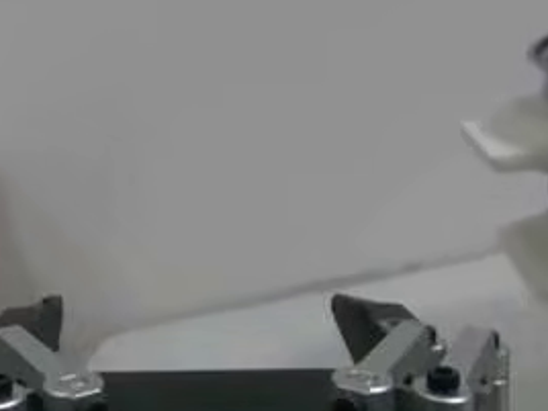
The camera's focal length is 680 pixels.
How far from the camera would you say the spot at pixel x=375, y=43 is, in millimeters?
660 mm.
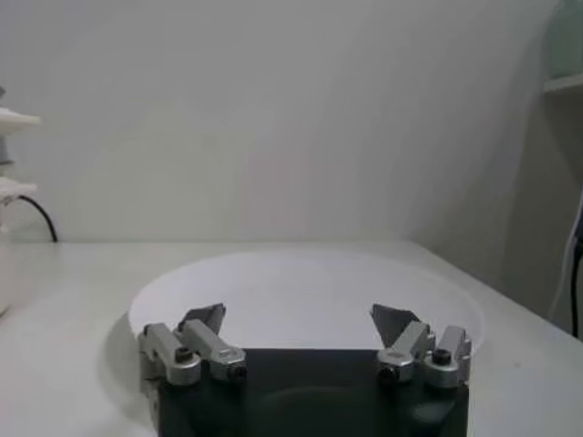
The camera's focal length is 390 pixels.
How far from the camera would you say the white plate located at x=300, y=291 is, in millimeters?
445 mm.
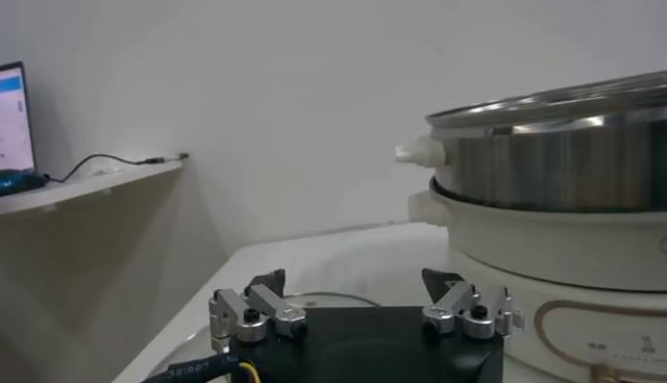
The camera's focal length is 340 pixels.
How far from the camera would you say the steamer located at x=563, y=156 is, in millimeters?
225 mm.
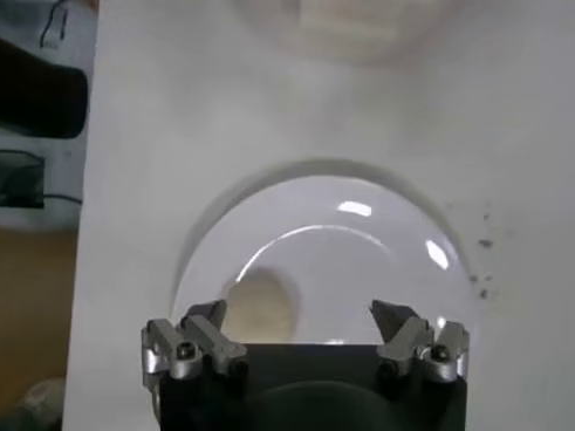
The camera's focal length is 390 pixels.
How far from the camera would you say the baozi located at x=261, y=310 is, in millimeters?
403 mm.
